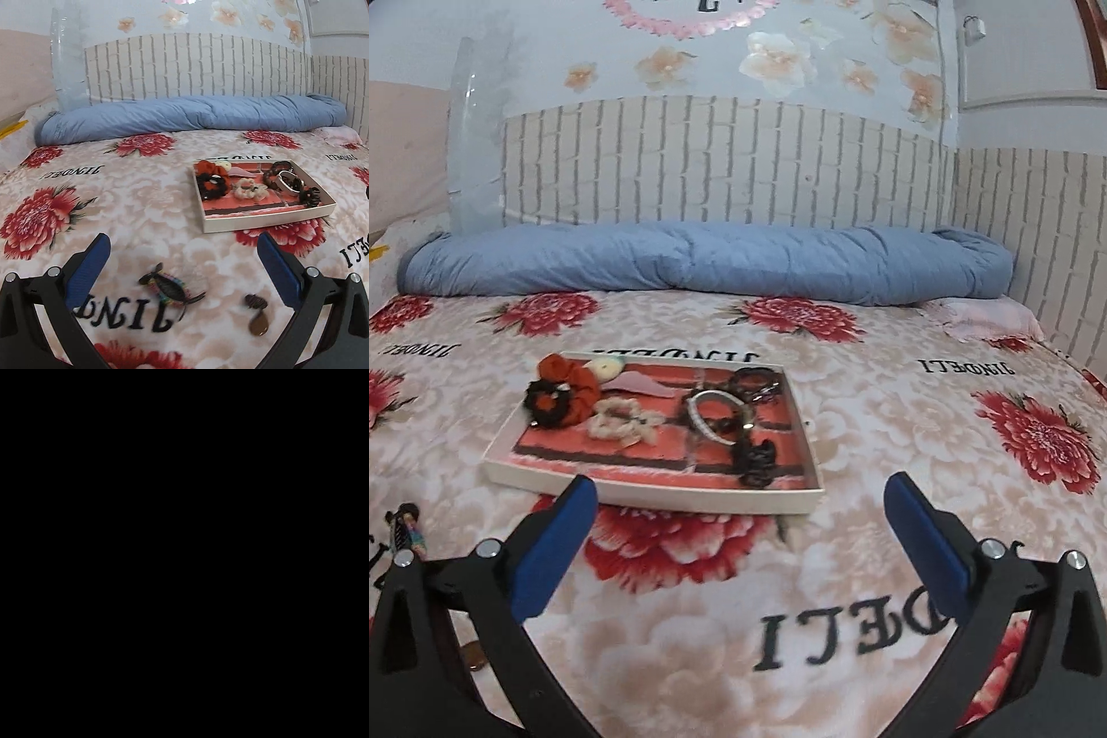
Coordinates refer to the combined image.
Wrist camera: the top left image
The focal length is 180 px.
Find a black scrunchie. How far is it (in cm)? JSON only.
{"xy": [211, 185], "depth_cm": 39.0}
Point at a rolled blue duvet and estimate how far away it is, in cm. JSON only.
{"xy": [188, 115], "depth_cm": 82.3}
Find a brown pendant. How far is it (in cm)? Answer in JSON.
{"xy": [258, 325], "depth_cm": 16.2}
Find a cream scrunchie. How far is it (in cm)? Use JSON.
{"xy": [249, 189], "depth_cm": 39.7}
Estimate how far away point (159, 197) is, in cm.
40.5
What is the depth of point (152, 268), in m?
0.252
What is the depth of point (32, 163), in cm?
63.2
